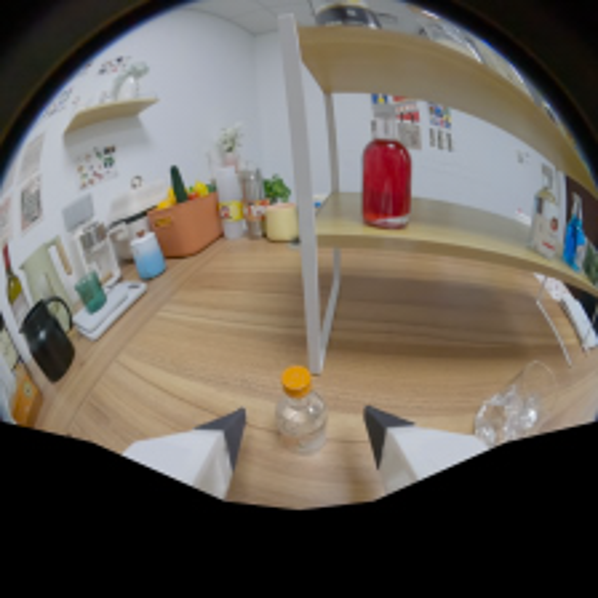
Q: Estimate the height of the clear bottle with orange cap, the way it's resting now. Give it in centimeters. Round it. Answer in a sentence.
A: It stands 10 cm high.
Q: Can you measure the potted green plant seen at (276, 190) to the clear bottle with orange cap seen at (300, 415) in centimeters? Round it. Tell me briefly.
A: 130 cm
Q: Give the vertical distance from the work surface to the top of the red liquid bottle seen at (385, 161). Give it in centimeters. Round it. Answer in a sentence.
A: Its top is 24 cm up.
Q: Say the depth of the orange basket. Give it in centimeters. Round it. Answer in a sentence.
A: The orange basket sits about 54 cm away.
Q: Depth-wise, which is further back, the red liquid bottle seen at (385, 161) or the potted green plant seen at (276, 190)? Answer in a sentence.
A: I'd go with the potted green plant.
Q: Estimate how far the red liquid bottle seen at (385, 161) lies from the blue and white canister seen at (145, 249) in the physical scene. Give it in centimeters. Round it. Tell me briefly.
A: Around 54 cm.
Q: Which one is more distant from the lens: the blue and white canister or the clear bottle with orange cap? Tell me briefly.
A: Farther: the blue and white canister
